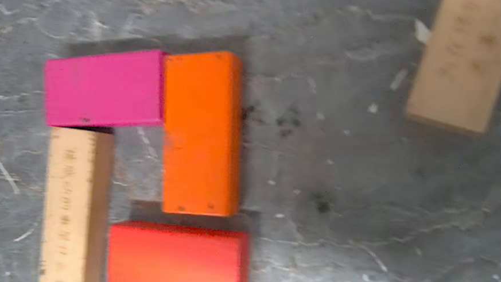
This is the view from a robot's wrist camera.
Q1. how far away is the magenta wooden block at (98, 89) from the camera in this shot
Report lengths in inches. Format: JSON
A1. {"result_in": 6.6}

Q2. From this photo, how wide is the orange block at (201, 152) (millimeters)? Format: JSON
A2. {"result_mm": 31}

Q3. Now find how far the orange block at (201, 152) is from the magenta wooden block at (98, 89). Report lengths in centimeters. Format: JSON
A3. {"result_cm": 5.5}

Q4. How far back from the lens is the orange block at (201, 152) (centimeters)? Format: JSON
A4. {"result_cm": 15.4}

